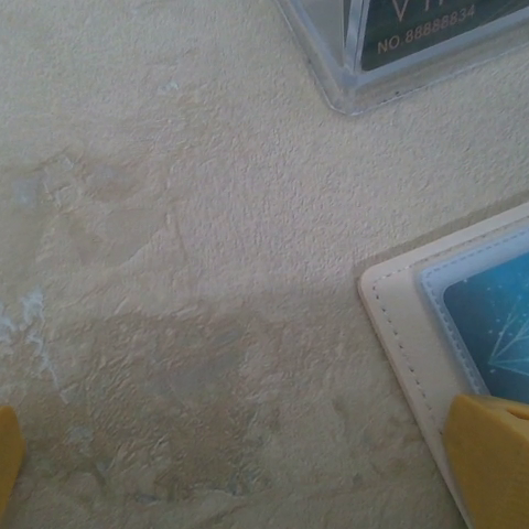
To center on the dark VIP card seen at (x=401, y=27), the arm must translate right.
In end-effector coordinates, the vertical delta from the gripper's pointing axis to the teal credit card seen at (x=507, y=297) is 22mm up.
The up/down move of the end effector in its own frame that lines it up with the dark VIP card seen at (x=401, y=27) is 77mm up.
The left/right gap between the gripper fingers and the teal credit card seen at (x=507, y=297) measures 64mm right.
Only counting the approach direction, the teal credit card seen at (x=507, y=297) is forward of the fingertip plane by 15mm.
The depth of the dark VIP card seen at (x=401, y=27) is 95mm.
